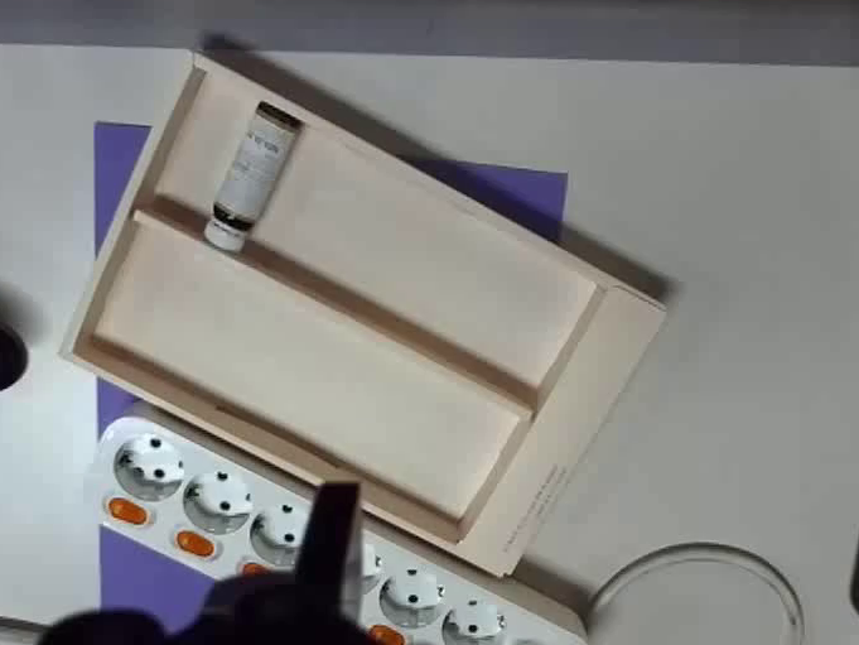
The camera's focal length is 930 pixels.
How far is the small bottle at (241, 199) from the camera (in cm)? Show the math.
Physical span ≈ 7.9 cm
Endpoints: (218, 248), (283, 112)
Span in pixels = √((283 − 218)² + (248 − 112)²) = 151 px
Distance from the camera = focal length × physical span / span in pixels = 930 × 7.9 / 151 = 48.7 cm
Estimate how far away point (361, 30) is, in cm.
47.8
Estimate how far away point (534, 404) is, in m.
0.53
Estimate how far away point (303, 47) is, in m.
0.48
